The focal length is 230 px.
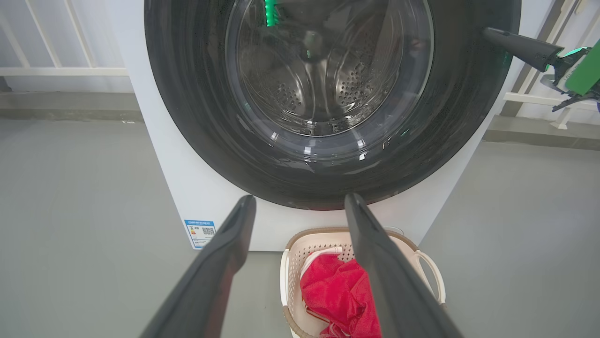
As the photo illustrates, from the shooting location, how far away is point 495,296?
533 millimetres

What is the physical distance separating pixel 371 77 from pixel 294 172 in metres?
0.203

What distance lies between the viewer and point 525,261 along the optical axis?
2.040ft

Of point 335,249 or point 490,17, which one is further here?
point 335,249

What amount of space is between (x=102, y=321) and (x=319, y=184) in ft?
1.727

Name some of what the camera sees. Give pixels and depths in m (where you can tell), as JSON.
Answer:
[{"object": "white railing", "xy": [47, 70]}, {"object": "perforated steel drum", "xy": [328, 89], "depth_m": 0.384}]

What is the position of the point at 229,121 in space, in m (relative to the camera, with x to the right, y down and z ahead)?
(-0.111, -0.068, 0.365)

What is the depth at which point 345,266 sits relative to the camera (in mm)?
478

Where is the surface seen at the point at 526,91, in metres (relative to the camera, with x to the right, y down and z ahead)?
(1.302, -0.420, 1.259)

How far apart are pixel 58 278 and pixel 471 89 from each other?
2.997ft

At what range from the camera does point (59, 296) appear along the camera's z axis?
18.79 inches

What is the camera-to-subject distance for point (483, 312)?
1.645 ft

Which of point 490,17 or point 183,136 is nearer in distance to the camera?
point 490,17

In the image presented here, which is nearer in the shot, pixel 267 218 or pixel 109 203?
pixel 267 218

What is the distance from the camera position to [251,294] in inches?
20.17

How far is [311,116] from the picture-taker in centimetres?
41.2

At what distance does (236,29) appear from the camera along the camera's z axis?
1.022 feet

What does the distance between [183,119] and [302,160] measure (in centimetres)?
20.4
